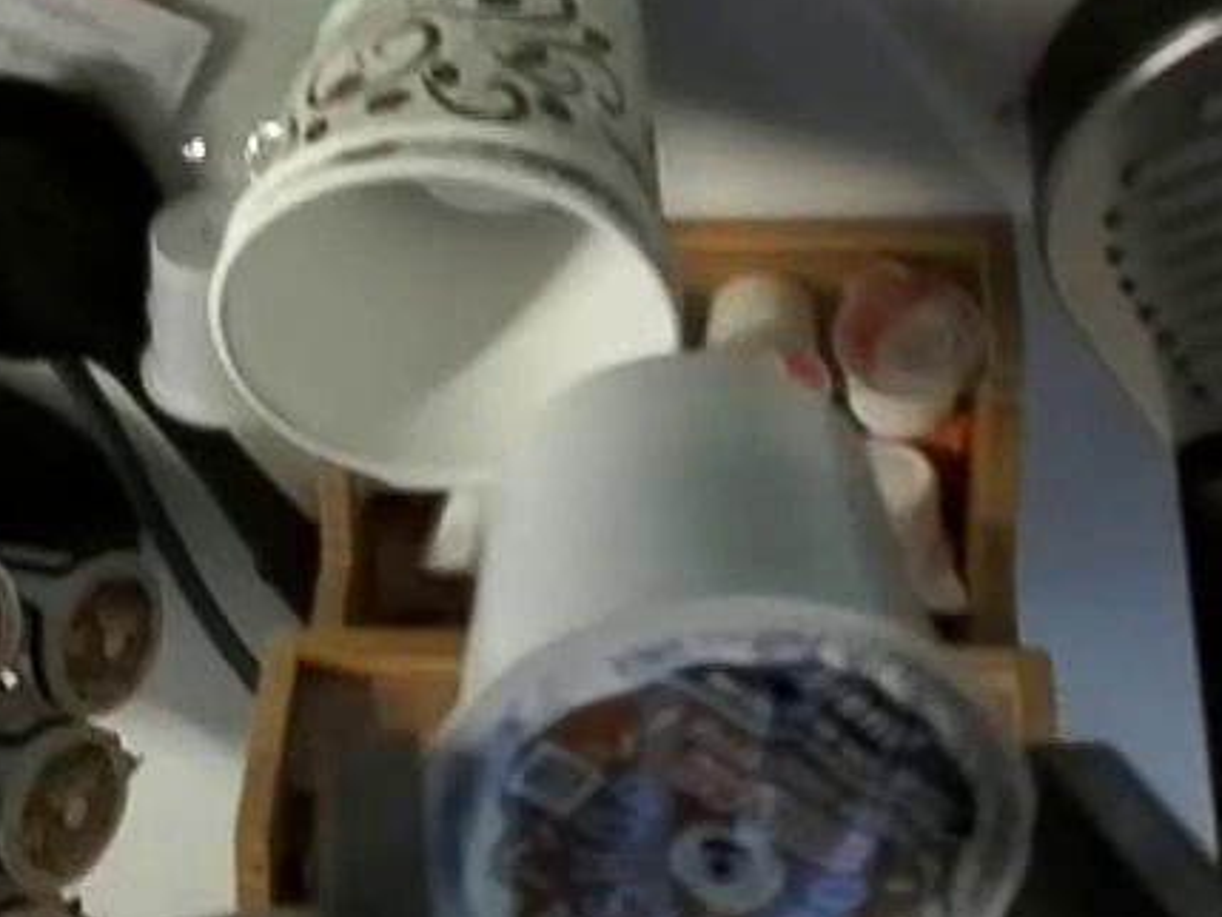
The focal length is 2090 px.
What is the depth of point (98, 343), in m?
0.536
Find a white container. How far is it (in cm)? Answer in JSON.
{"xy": [730, 776], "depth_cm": 15.6}
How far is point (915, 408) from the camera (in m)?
0.512
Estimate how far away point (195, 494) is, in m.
0.618
